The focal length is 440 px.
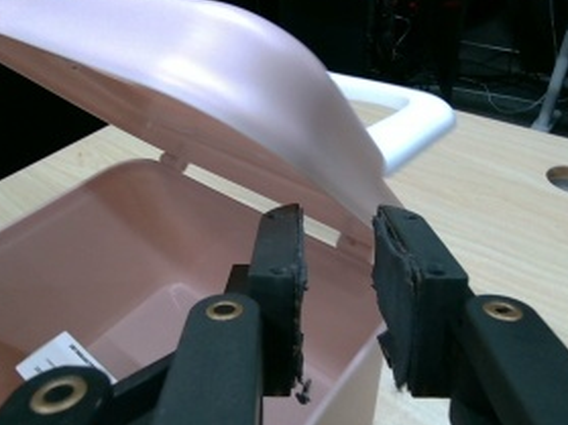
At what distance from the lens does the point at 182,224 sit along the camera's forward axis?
0.33 metres

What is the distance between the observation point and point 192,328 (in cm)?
6.4

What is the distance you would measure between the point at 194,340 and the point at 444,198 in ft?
1.41

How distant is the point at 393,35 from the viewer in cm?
200.0

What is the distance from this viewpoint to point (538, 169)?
47.5 cm

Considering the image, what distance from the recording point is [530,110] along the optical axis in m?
1.78

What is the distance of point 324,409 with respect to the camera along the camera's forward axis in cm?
16.6

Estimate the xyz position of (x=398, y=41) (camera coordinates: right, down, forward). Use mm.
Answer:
(529, -793, 2028)

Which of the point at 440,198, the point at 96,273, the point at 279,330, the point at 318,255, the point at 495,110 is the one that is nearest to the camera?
the point at 279,330

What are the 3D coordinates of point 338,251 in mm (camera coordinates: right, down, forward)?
(28, 20, 228)

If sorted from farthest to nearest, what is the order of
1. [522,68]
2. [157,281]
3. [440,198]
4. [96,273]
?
[522,68] → [440,198] → [157,281] → [96,273]

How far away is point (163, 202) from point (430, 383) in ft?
0.90

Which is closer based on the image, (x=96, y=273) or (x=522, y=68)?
(x=96, y=273)

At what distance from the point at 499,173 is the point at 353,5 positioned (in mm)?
1576

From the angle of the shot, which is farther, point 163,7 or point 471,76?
point 471,76

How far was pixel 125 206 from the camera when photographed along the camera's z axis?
12.64 inches

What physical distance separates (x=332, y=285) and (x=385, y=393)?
106 mm

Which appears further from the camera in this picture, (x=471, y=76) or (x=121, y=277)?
(x=471, y=76)

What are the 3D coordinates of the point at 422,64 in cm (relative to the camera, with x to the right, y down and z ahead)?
(64.7, -69.4, 203.9)

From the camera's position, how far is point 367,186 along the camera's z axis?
105 mm

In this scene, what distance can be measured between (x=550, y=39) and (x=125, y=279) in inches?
81.51

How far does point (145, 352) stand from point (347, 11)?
1.82 meters

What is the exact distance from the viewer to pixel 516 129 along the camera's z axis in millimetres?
544
